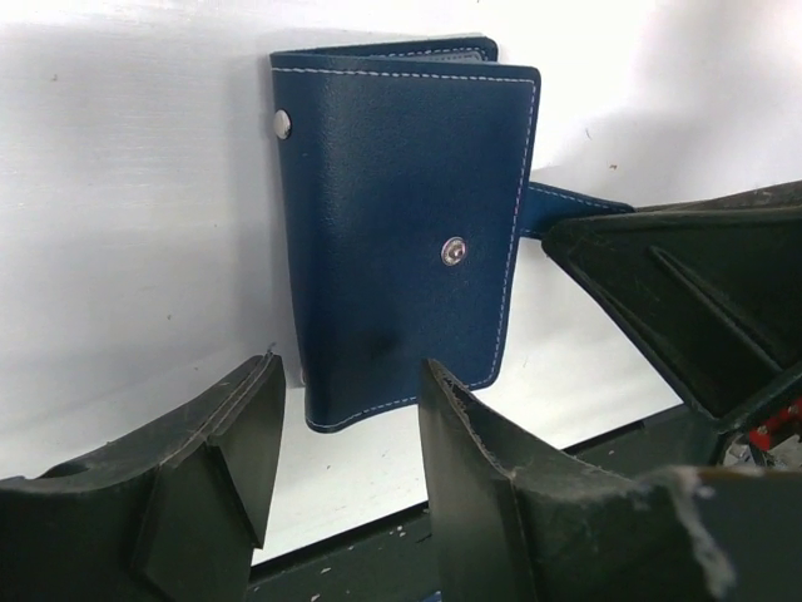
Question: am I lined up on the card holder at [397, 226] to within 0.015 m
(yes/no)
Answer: No.

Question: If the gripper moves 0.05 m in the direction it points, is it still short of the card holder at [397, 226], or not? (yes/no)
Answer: No.

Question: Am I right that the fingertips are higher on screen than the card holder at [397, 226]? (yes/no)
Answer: No.

